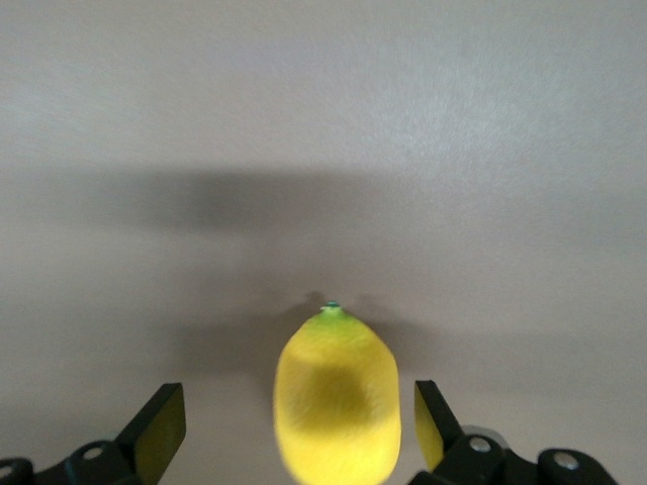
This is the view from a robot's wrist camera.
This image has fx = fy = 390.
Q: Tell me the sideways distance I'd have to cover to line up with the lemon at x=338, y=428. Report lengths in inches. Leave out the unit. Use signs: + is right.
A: +0.6
